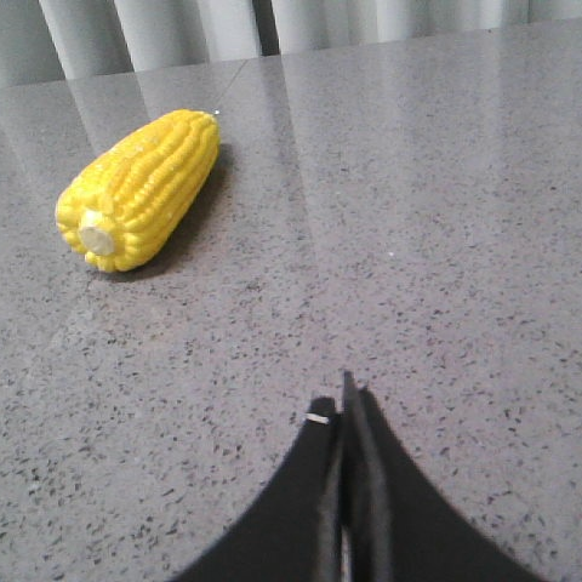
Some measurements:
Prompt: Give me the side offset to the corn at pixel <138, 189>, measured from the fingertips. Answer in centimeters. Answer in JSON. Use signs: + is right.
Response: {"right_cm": -9.8}

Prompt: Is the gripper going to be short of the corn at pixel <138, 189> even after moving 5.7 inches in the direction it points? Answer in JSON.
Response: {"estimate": true}

